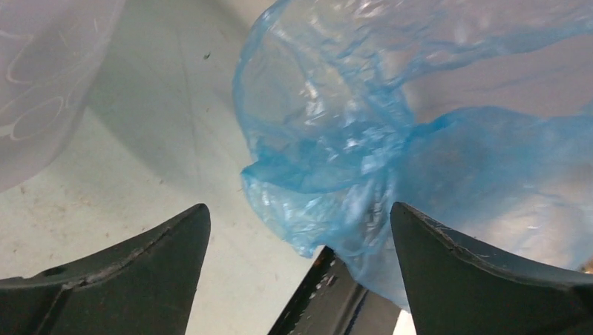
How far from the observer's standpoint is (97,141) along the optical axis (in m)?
0.267

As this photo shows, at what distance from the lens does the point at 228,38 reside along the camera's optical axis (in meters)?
0.396

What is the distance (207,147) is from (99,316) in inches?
10.47

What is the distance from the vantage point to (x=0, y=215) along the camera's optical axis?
216mm

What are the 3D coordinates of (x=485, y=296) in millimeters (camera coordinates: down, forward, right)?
(30, 72, 44)

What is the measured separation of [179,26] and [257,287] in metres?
0.294

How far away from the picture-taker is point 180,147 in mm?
309

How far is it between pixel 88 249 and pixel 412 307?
0.230m

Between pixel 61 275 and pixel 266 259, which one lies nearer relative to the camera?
pixel 61 275

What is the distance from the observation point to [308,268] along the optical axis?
1.133 feet

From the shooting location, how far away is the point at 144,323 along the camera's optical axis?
88 mm

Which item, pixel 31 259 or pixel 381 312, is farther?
pixel 381 312

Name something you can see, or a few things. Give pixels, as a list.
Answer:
- bin [31,89]
- bag [402,156]

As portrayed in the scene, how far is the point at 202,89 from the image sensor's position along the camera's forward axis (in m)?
0.347

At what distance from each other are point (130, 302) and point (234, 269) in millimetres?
225

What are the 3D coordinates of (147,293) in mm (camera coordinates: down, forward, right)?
(36, 90, -42)

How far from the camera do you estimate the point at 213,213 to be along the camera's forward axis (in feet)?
1.000

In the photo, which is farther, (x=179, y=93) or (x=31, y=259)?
(x=179, y=93)
